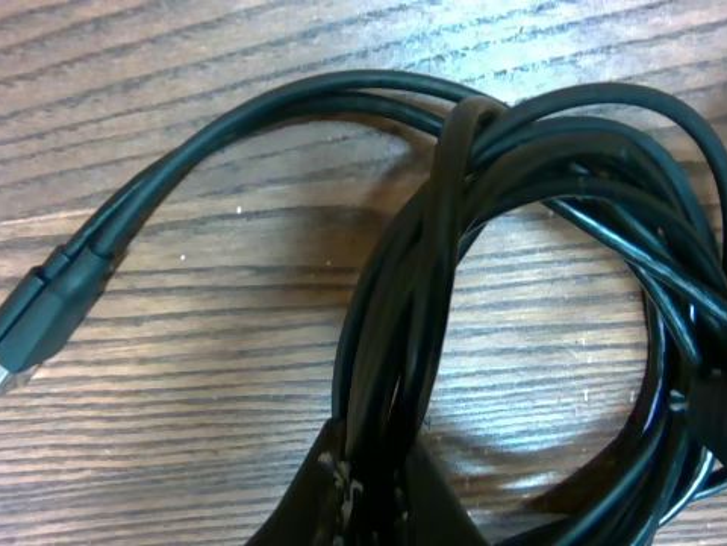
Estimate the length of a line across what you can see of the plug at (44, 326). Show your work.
Actual span ≈ 1.8 cm
Edges: (8, 298), (65, 343)
Span in pixels = √((65 − 8)² + (343 − 298)²) = 73 px
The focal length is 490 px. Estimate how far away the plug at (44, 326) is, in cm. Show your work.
Distance from the camera = focal length × actual span ÷ span in pixels = 490 × 1.8 ÷ 73 = 12.1 cm
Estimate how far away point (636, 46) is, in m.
0.119
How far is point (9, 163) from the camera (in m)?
0.124
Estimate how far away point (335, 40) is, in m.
0.118
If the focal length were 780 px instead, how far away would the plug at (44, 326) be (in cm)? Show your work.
Distance from the camera = focal length × actual span ÷ span in pixels = 780 × 1.8 ÷ 73 = 19.2 cm
